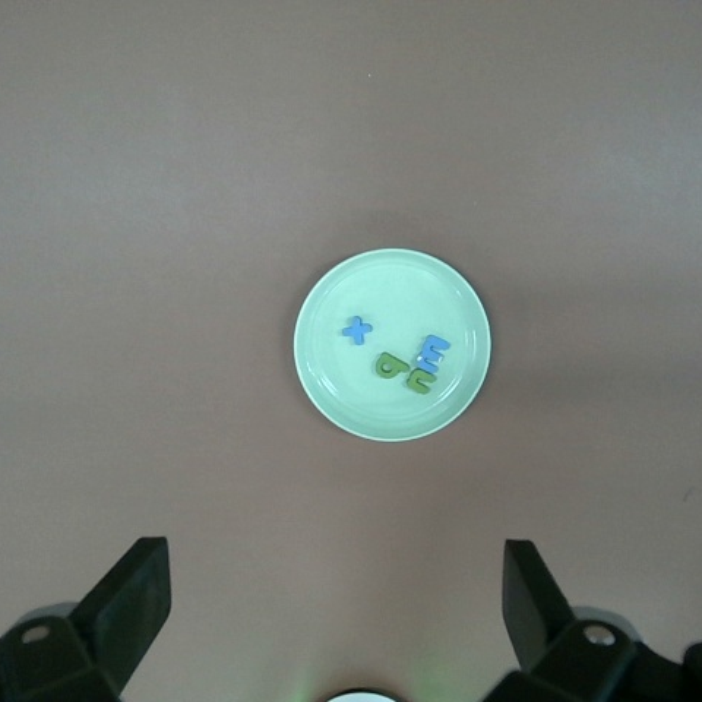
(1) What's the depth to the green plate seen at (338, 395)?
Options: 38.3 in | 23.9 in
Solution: 23.9 in
